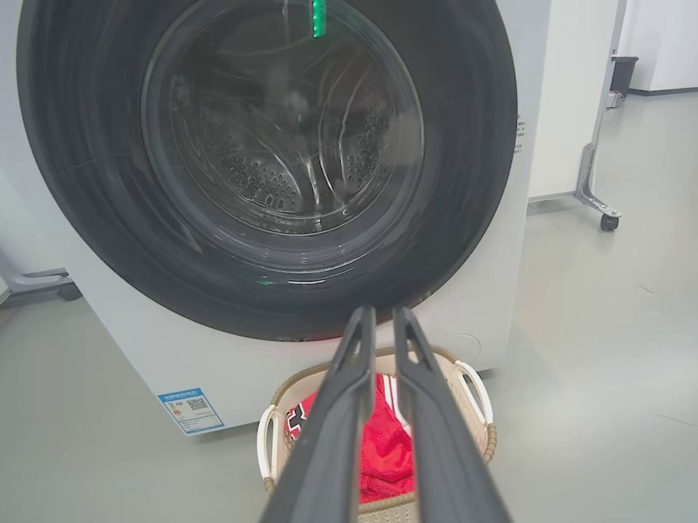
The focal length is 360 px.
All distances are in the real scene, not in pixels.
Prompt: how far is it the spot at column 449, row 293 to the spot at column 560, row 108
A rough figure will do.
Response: ~79 cm

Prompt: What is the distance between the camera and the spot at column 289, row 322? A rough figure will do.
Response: ~47 cm

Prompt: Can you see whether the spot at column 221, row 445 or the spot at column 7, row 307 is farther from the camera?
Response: the spot at column 7, row 307

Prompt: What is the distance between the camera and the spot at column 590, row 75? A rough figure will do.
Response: ~90 cm

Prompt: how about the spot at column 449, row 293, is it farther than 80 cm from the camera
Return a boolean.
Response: false

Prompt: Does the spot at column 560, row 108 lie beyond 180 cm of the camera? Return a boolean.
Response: false

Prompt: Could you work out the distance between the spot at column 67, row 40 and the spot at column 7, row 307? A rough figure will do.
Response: ~92 cm

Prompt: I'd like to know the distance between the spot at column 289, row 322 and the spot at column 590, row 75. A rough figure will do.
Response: ~102 cm

